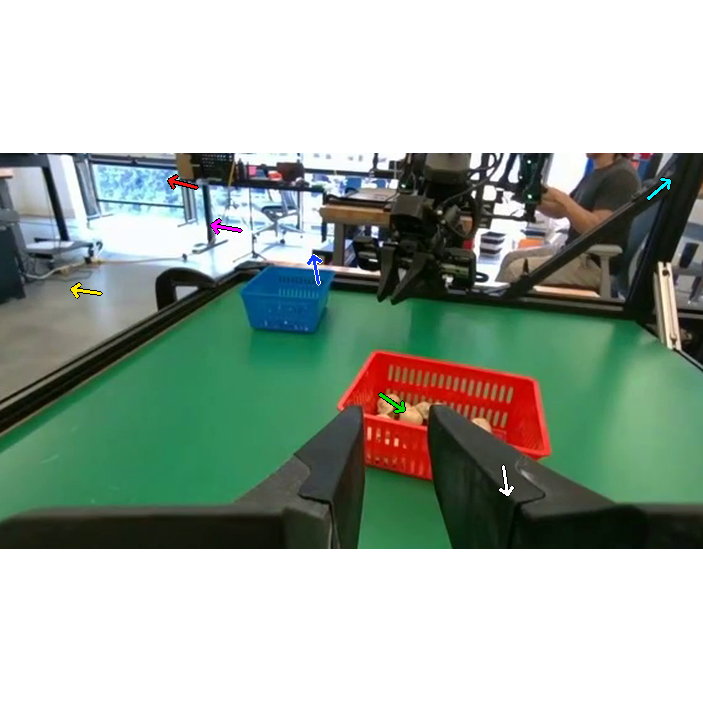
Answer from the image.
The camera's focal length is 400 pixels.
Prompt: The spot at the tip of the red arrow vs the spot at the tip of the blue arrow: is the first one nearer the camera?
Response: No

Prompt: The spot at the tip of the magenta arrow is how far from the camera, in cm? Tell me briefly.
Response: Maybe 394 cm.

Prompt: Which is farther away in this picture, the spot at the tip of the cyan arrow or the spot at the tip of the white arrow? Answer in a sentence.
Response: The farther one is the spot at the tip of the cyan arrow.

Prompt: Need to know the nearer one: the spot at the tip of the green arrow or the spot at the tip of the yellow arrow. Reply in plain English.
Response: Should be the spot at the tip of the green arrow.

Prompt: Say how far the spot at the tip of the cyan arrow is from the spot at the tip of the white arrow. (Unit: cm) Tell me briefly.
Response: approx 74 cm

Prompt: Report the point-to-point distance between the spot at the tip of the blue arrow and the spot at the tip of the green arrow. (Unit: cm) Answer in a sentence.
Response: It comes to 233 cm.

